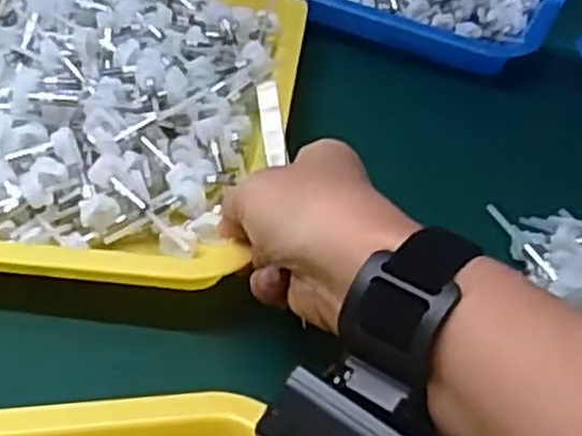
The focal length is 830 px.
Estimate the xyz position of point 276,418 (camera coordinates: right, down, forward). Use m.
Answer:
(-0.006, 0.073, 0.291)

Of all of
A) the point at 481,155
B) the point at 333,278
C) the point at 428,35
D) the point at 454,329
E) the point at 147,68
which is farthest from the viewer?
the point at 481,155

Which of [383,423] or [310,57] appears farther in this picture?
[310,57]

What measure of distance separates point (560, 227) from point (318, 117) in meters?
0.352

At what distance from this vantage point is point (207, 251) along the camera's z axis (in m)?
0.425

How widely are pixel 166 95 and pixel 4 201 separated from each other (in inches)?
4.72

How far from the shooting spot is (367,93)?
0.706 meters

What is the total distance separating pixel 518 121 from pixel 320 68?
0.168m

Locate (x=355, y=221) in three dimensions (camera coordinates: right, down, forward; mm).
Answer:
(23, 2, 305)

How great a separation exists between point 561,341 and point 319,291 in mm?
94

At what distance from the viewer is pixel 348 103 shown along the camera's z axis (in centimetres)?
71.5

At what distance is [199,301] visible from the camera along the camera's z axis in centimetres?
42.1

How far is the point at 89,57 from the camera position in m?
0.487

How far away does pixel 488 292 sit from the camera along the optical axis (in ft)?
0.895

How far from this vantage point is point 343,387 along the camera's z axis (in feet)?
0.960

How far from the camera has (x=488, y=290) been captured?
0.273m

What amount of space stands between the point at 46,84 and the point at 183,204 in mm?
100

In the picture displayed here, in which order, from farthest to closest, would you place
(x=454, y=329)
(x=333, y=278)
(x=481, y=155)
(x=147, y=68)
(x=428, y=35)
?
(x=481, y=155) → (x=428, y=35) → (x=147, y=68) → (x=333, y=278) → (x=454, y=329)

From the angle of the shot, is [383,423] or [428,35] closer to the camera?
[383,423]

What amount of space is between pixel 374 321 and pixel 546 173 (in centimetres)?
41.7

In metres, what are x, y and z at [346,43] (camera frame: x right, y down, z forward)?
(0.043, -0.139, 0.685)

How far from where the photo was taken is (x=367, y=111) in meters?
0.715

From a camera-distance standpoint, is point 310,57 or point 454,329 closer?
point 454,329
